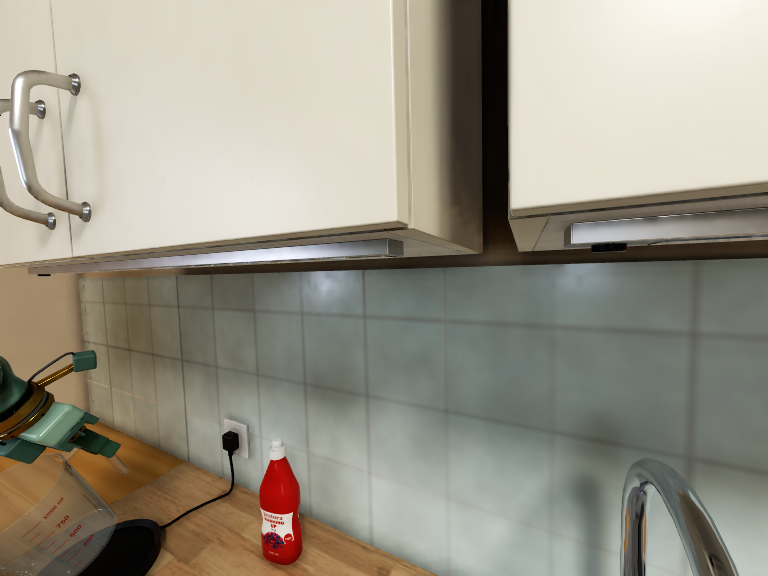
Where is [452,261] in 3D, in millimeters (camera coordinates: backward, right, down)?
(-463, 111, -43)

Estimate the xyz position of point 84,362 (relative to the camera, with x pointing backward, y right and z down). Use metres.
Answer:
(-0.422, -0.443, 0.110)

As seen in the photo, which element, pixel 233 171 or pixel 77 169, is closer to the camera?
pixel 233 171

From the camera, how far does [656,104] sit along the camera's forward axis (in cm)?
10.0

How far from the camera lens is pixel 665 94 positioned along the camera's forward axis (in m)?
0.099

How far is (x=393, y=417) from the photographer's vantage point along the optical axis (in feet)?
1.711

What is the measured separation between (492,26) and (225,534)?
1.032 metres

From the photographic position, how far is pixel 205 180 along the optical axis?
8.31 inches

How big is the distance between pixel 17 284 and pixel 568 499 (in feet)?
5.261

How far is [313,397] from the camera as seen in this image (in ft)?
1.977

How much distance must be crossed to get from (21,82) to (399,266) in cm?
45.6

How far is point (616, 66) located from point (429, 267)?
379mm

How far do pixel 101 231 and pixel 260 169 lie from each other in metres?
0.229

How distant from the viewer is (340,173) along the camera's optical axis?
159 mm

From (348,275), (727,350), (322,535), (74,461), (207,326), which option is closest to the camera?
(727,350)

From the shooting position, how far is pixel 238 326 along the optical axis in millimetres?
693

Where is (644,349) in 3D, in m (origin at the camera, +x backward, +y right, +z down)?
(-0.358, 0.327, 0.077)

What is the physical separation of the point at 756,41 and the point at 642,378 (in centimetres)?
39.4

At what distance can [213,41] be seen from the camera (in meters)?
0.198

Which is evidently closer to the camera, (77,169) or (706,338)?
(77,169)

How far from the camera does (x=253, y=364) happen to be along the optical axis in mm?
678

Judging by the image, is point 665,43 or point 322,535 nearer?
point 665,43

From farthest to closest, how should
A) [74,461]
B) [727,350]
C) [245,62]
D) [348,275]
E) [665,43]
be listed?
[74,461] → [348,275] → [727,350] → [245,62] → [665,43]
